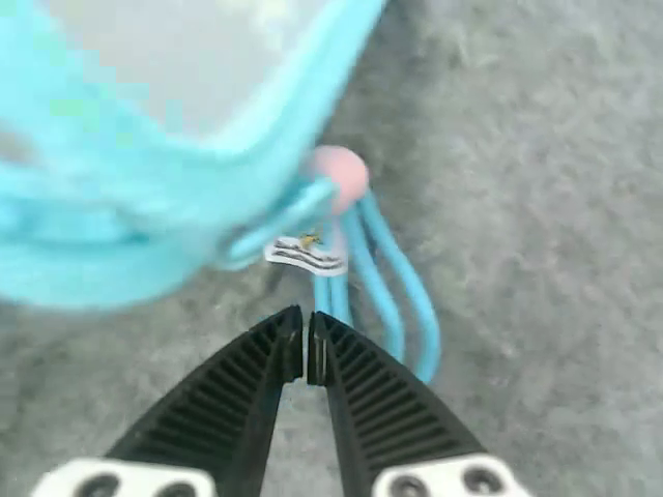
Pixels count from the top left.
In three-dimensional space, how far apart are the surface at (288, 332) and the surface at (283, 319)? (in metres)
Roughly 0.008 m in a straight line.
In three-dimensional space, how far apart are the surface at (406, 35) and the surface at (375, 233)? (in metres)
Roughly 0.086 m in a straight line.
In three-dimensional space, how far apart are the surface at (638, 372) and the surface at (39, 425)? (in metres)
Roughly 0.221 m in a straight line.
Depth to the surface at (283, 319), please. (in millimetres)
The camera is 125 mm from the surface at (283, 319).
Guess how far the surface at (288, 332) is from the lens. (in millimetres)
Estimated at 118 mm.
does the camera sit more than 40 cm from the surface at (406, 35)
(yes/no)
No.
